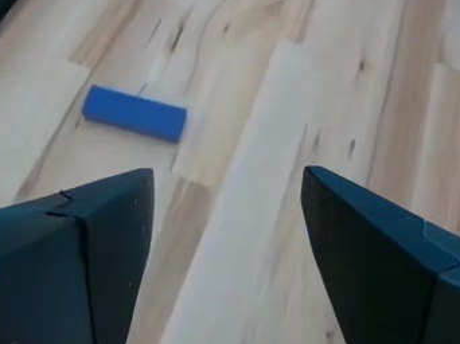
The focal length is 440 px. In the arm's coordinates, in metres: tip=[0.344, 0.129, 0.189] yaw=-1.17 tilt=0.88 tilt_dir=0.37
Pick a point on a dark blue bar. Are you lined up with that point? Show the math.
Dark blue bar: pixel (136, 113)
Going straight down, the gripper lands at: (193, 295)
Gap right in the image: about -0.042 m
Gap up in the image: about 0.123 m
Image right, in the arm's axes = (cos(yaw), sin(yaw)) = (cos(-1.17), sin(-1.17)) = (0.390, -0.921)
Image up, in the arm's axes = (-sin(yaw), cos(yaw)) = (0.921, 0.390)
Move = gap right * image right + gap up * image up = -0.042 * (0.390, -0.921) + 0.123 * (0.921, 0.390) = (0.097, 0.087) m
Goal = tip + move = (0.344, 0.129) + (0.097, 0.087) = (0.441, 0.216) m
Distance to move = sqrt(0.097^2 + 0.087^2) = 0.130 m
Lined up (within 0.02 m)? 0.130 >= 0.02, so no
